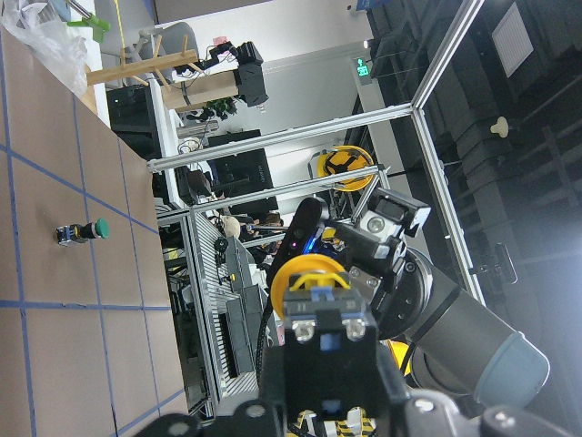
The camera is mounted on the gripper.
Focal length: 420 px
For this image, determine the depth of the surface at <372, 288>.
The surface at <372, 288> sits about 0.245 meters away.

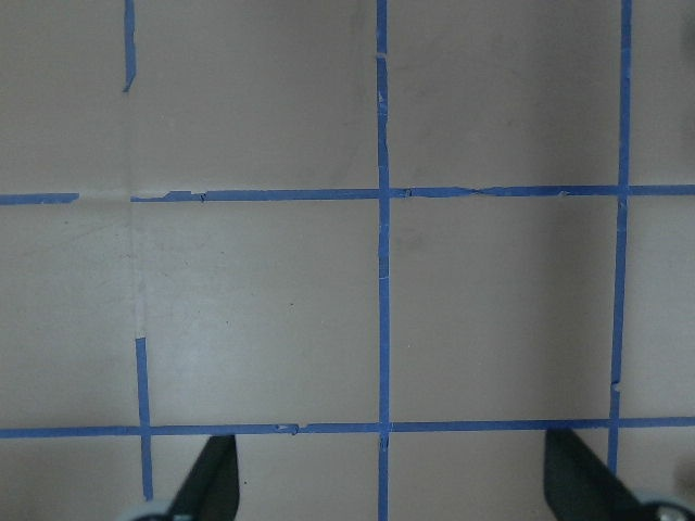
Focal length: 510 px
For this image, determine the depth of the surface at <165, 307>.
The surface at <165, 307> sits about 0.510 meters away.

